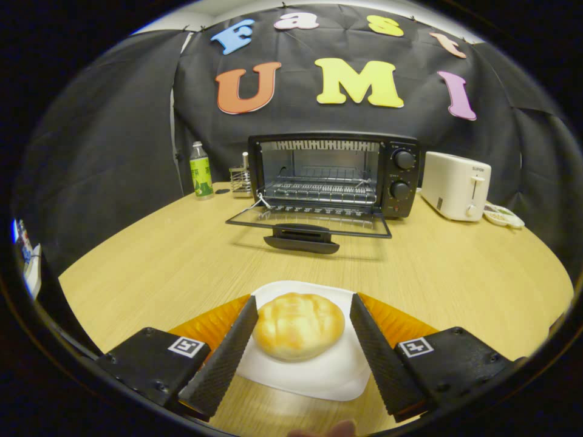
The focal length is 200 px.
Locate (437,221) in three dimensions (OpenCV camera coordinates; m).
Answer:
(0.343, 0.003, 0.377)

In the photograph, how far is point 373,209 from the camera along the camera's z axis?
36.3 centimetres

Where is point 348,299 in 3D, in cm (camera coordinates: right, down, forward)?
(6.0, 9.9, 19.0)

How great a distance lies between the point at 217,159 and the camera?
793 millimetres

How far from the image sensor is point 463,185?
310mm

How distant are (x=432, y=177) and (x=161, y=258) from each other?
0.65 m

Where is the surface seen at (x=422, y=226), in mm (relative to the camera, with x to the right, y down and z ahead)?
(276, 17, 355)

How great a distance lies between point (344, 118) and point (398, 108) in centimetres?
23.0

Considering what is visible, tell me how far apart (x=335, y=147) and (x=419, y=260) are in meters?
0.27

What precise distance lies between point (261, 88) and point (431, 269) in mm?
878

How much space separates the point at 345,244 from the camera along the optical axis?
308mm

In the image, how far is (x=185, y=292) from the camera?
20.7 cm

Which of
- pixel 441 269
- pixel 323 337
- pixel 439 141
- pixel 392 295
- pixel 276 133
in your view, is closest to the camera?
pixel 323 337

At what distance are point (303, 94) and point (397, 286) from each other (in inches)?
30.68

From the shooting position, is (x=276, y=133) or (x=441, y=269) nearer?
(x=441, y=269)

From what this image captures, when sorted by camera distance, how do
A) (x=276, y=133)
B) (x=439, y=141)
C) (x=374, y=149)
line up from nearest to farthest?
(x=374, y=149), (x=276, y=133), (x=439, y=141)

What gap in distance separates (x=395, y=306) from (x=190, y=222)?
44.3 centimetres

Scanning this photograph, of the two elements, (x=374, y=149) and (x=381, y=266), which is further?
(x=374, y=149)

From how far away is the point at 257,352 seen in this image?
0.13m

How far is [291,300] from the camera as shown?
153 mm

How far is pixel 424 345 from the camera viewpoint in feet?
0.18

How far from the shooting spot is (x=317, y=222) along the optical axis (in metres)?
0.39

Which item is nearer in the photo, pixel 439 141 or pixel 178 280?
pixel 178 280
